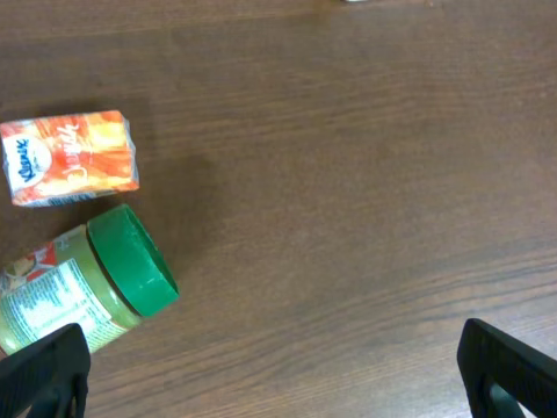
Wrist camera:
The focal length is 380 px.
(1) Sweeping a ruler's edge top-to-bottom across the picture, which object does it meet first, the green-lidded plastic jar or the orange Kleenex pack?
Solution: The orange Kleenex pack
(2) Would the test x < width / 2 evaluate to true for the orange Kleenex pack?
Solution: Yes
(3) If the green-lidded plastic jar were pushed a little toward the right edge of the frame, would it get farther from the centre?
Solution: No
(4) Which way, right or left, is the wrong direction to pan the camera to centre the orange Kleenex pack?
Solution: Right
(5) With y growing downward, would a filter keeping objects whose y is greater than the y of the orange Kleenex pack keep the green-lidded plastic jar?
Solution: Yes
